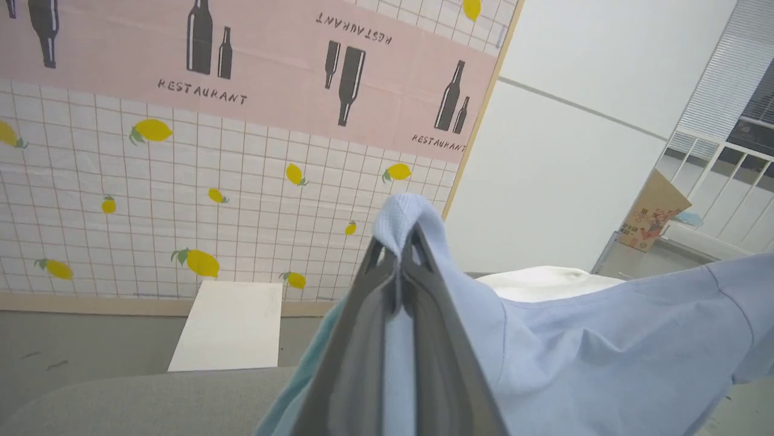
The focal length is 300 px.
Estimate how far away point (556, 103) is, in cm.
105.1
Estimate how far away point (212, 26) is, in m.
0.56
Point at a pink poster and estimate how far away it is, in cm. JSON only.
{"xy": [242, 79], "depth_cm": 61.3}
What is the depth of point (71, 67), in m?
0.53
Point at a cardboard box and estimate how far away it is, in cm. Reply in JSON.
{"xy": [652, 212], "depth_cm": 204.6}
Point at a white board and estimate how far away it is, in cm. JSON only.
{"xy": [230, 327], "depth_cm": 69.3}
